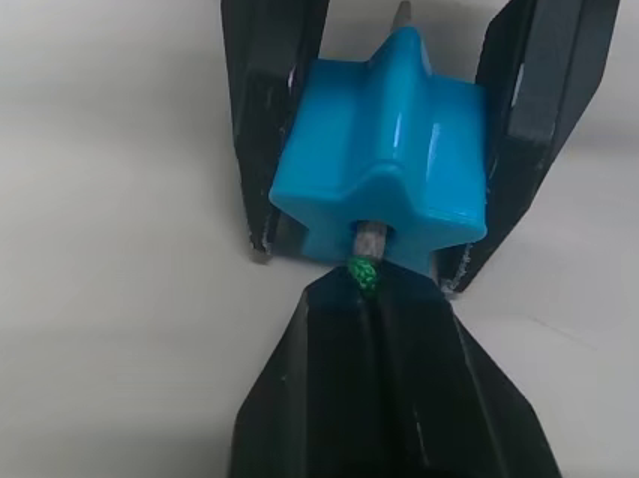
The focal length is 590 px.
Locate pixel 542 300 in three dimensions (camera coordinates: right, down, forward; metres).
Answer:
(0.040, 0.011, 0.109)

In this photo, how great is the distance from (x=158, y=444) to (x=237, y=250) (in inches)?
1.41

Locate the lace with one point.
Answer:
(360, 273)

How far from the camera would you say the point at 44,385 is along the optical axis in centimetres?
9.4

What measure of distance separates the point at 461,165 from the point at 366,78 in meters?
0.022

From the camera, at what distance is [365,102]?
94 millimetres

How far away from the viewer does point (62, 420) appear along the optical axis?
0.299 feet

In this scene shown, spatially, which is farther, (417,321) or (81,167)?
(81,167)

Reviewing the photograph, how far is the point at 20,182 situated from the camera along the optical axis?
0.114 metres

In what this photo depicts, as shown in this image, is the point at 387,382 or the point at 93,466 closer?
the point at 387,382

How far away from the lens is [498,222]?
0.095m

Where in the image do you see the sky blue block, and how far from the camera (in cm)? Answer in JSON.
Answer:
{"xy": [383, 162], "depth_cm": 8.3}

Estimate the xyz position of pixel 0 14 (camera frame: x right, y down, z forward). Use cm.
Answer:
(-7.7, -5.4, 13.9)

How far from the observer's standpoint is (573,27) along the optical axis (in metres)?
0.089

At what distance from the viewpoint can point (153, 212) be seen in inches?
4.39

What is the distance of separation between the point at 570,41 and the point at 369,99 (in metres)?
0.031

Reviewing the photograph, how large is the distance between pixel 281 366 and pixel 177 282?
0.038 meters

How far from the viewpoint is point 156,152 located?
11.9 centimetres
